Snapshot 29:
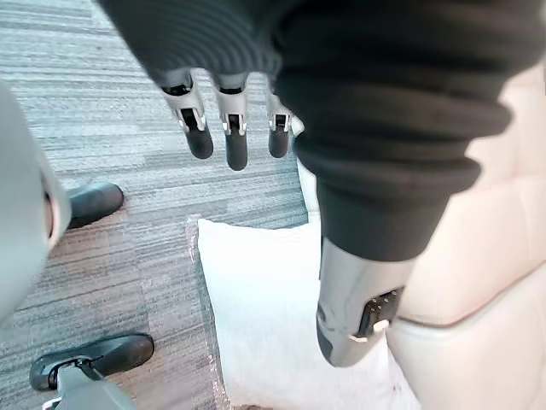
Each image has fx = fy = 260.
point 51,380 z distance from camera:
45 cm
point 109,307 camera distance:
53 cm
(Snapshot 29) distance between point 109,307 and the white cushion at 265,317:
33 cm
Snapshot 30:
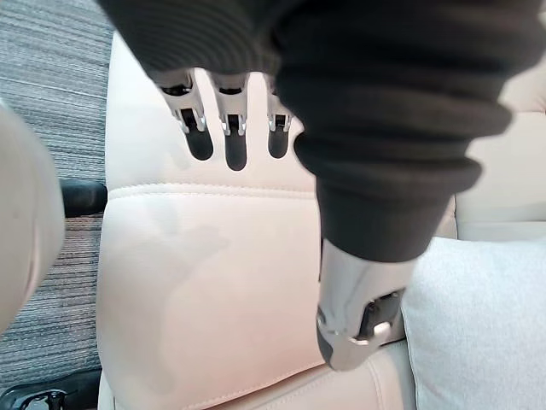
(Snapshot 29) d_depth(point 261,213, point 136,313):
15 cm
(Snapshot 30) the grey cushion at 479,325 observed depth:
32 cm
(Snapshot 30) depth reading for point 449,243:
38 cm
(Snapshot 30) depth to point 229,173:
25 cm
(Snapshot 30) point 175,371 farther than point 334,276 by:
16 cm
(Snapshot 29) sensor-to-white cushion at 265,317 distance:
46 cm
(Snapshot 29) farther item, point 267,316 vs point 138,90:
Point 138,90
